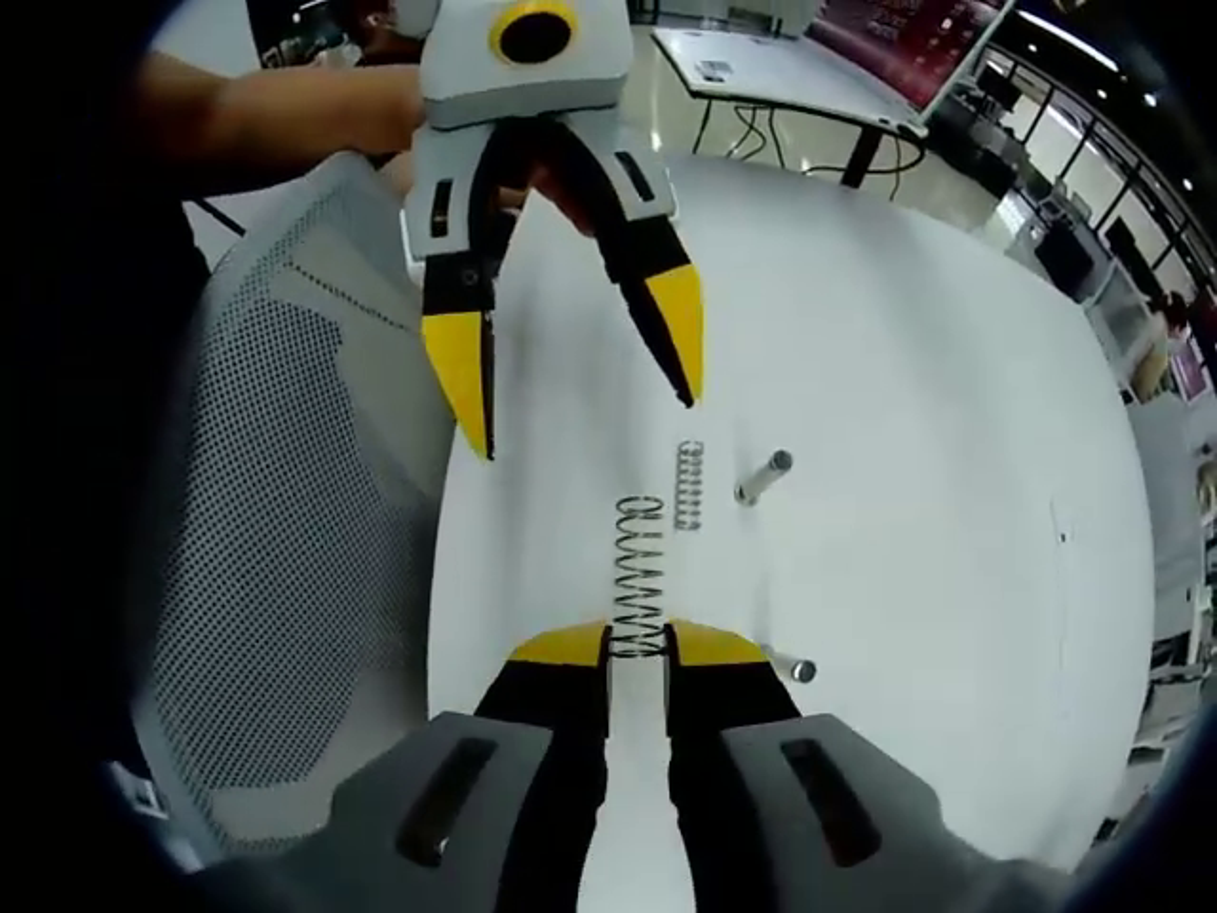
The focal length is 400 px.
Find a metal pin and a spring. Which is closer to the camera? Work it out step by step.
Metal pin: at (780, 465), depth ≈ 18.5 cm
Spring: at (687, 514), depth ≈ 23.3 cm
Comparison: 18.5 < 23.3
Answer: metal pin
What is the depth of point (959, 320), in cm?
32.0
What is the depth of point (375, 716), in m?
0.177
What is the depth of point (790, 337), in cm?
28.9
